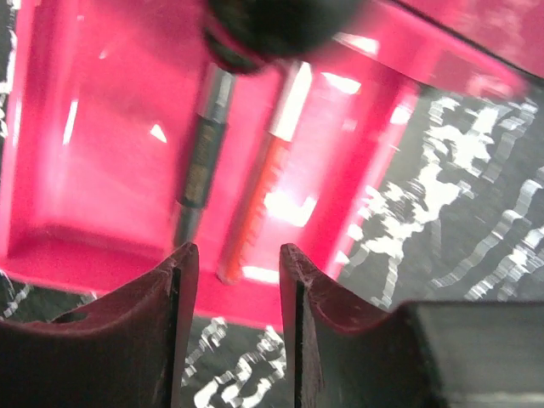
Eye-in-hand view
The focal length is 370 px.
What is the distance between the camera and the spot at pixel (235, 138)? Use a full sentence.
From the lens, the spot at pixel (235, 138) is about 0.209 meters away.
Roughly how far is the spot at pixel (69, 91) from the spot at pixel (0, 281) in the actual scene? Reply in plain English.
Straight-line distance, the spot at pixel (69, 91) to the spot at pixel (0, 281): 0.125 meters.
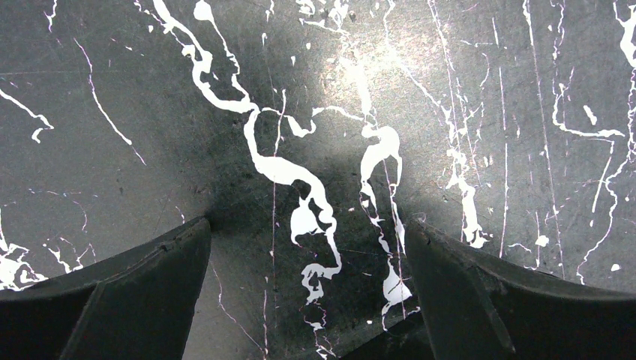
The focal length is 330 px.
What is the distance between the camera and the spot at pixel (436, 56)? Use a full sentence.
From the lens, the spot at pixel (436, 56) is about 0.137 meters away.
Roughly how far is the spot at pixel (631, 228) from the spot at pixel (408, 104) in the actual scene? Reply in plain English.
Straight-line distance, the spot at pixel (631, 228) to the spot at pixel (408, 104): 0.141 meters.
